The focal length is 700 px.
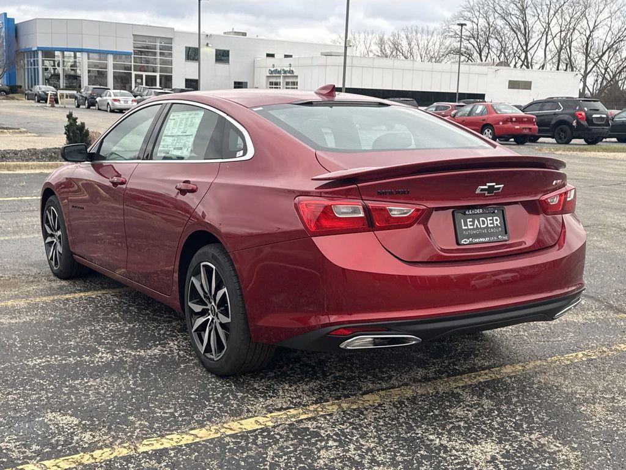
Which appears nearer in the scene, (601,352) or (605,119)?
(601,352)

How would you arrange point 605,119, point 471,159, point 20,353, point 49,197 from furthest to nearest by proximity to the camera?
point 605,119 → point 49,197 → point 20,353 → point 471,159

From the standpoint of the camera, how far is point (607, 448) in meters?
3.10

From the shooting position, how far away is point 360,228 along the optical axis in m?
3.16

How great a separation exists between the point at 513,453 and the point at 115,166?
10.6ft

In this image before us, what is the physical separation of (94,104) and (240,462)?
50821 millimetres

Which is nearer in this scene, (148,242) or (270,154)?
(270,154)

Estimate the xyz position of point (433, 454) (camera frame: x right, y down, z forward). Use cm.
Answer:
(52, 95, 303)

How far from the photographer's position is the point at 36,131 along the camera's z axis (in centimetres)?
2380

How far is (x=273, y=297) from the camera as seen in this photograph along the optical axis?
11.1 ft

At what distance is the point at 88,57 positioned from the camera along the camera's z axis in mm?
71500

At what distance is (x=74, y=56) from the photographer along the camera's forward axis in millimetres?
71500

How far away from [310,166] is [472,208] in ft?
2.68

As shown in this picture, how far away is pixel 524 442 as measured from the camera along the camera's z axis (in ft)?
10.4

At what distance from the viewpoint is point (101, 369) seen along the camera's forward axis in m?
3.88

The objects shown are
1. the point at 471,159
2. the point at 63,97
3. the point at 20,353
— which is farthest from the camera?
the point at 63,97

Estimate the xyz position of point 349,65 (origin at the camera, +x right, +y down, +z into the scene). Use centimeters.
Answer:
(353, -1615, 6650)

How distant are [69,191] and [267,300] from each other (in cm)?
269

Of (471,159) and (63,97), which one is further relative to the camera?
(63,97)

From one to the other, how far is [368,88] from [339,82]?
9.53 feet

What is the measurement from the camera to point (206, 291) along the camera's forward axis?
3852 millimetres

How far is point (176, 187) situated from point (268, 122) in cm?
68

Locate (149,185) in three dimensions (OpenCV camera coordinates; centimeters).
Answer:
(-102, -31, 433)
